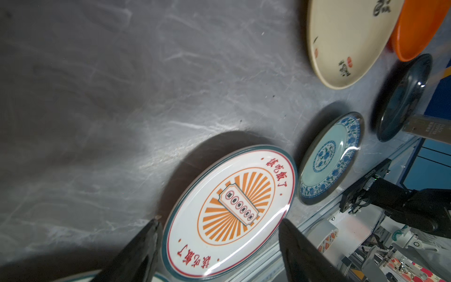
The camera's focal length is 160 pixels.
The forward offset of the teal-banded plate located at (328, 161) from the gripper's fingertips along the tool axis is 16.1 centimetres.
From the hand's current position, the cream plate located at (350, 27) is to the right.
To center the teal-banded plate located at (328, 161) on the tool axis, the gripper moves 18.8 centimetres right and 6.5 centimetres down.
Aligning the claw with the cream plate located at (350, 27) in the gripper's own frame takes 14.9 centimetres right and 11.2 centimetres up.
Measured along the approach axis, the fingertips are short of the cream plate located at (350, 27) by 14.8 centimetres.
